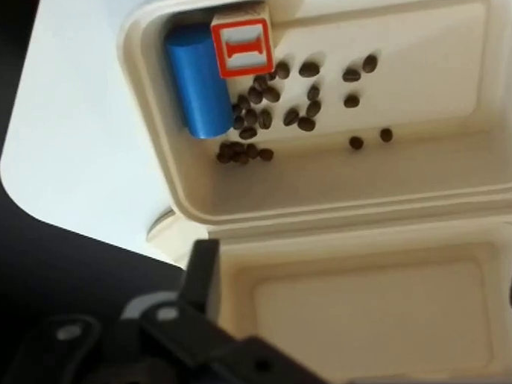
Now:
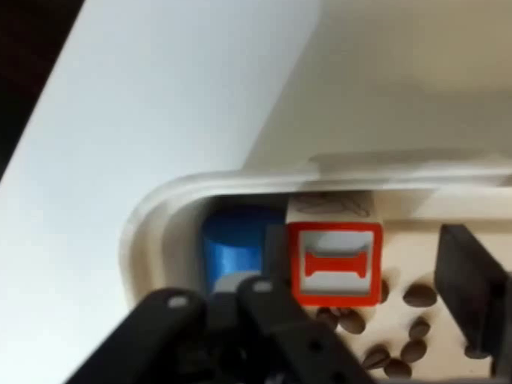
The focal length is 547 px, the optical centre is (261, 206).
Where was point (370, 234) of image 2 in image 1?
[260, 25]
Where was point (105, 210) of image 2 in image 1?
[103, 41]
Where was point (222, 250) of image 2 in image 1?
[178, 50]
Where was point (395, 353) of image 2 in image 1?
[302, 113]
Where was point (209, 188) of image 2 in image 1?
[162, 7]
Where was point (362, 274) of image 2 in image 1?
[261, 52]
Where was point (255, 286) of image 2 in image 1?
on the gripper
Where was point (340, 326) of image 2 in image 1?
[264, 100]
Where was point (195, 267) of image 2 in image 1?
[164, 65]
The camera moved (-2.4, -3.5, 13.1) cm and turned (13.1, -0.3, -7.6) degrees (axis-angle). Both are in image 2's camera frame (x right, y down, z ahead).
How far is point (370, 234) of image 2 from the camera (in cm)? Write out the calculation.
Match in image 1: (260, 25)
Lens distortion: small
Without the rotation = (260, 25) rotated by (-13.1, 0.3, 7.6) degrees = (278, 157)
Parallax in x = 278 - 370 = -92 px
Pixels from centre = 278 - 261 = 17 px
Depth = (focal length * move right - pixels from centre * move ahead) / parallax = (547 * (-2.4) - 17 * 13.1) / (-92) = (-1312.8 - 222.7) / (-92) = -1535.5 / (-92) = 16.7 cm
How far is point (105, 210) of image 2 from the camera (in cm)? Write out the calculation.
Match in image 1: (103, 41)
Lens distortion: small
Without the rotation = (103, 41) rotated by (-13.1, 0.3, 7.6) degrees = (127, 152)
Parallax in y = 152 - 210 = -58 px
Pixels from centre = 152 - 206 = -54 px
Depth = (focal length * move down - pixels from centre * move ahead) / parallax = (547 * (-3.5) - (-54) * 13.1) / (-58) = (-1914.5 - (-707.4)) / (-58) = -1207.1 / (-58) = 20.8 cm
